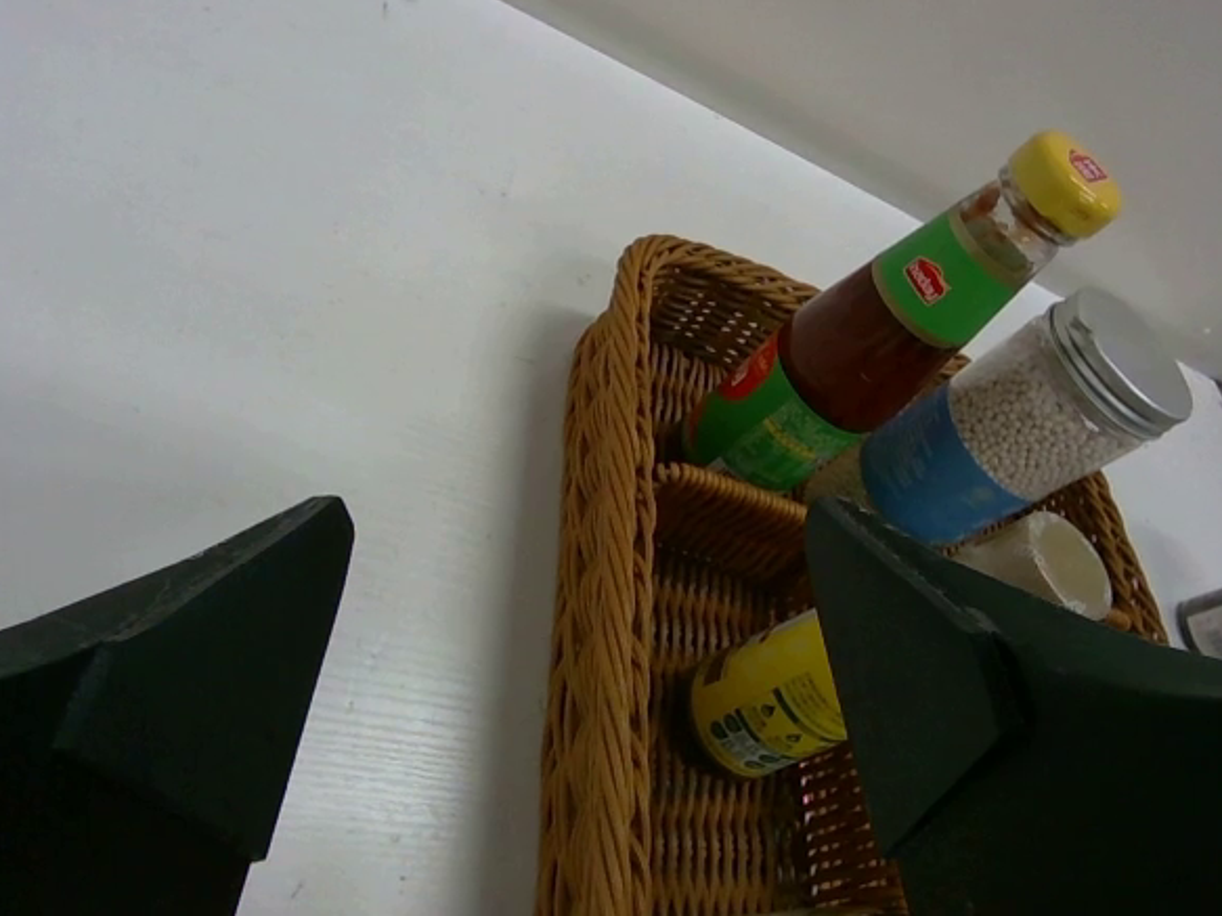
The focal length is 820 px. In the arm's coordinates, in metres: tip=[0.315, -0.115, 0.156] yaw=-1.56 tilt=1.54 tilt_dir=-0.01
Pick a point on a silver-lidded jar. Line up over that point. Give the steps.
Silver-lidded jar: at (1002, 424)
Where the gripper would land: (354, 727)
Offset right in the image ≈ 0.187 m
Offset up in the image ≈ 0.104 m
Image right, in the arm's axes = (cos(yaw), sin(yaw)) = (cos(-1.56), sin(-1.56)) = (0.011, -1.000)
Image up, in the arm's axes = (-sin(yaw), cos(yaw)) = (1.000, 0.011)
Move = offset right * image right + offset up * image up = 0.187 * (0.011, -1.000) + 0.104 * (1.000, 0.011) = (0.106, -0.186) m
New position = tip + move = (0.315, -0.115) + (0.106, -0.186) = (0.421, -0.301) m
Length of the move = sqrt(0.106^2 + (-0.186)^2) = 0.214 m
Lined up before moving (within 0.02 m)? 0.214 >= 0.02, so no
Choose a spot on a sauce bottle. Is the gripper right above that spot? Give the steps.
Sauce bottle: at (864, 309)
Where the gripper would land: (354, 727)
Offset right in the image ≈ 0.111 m
Offset up in the image ≈ 0.117 m
Image right, in the arm's axes = (cos(yaw), sin(yaw)) = (cos(-1.56), sin(-1.56)) = (0.011, -1.000)
Image up, in the arm's axes = (-sin(yaw), cos(yaw)) = (1.000, 0.011)
Move = offset right * image right + offset up * image up = 0.111 * (0.011, -1.000) + 0.117 * (1.000, 0.011) = (0.118, -0.110) m
New position = tip + move = (0.315, -0.115) + (0.118, -0.110) = (0.433, -0.225) m
Length of the move = sqrt(0.118^2 + (-0.110)^2) = 0.161 m
Lined up (within 0.02 m)? 0.161 >= 0.02, so no
